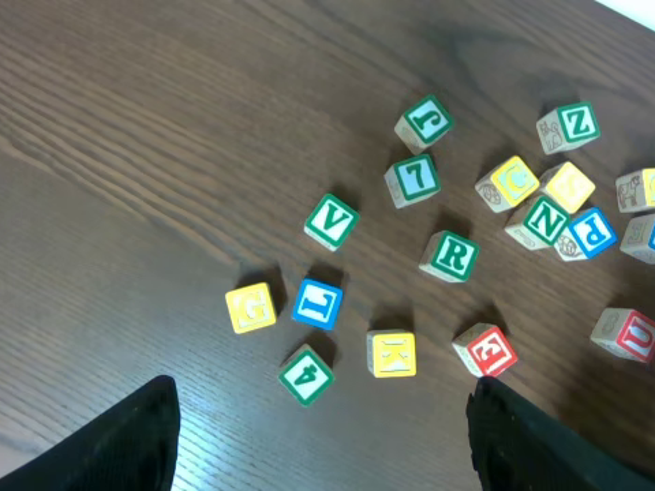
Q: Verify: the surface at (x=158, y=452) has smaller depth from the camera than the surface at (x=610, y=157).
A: yes
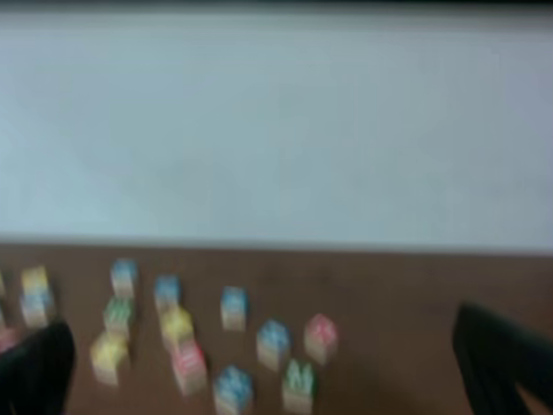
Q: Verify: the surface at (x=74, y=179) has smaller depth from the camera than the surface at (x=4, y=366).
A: no
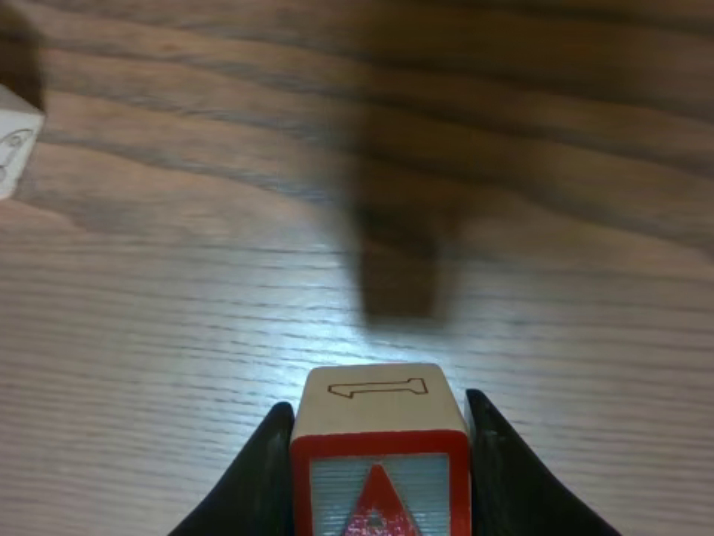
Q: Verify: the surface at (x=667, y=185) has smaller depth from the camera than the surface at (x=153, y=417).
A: yes
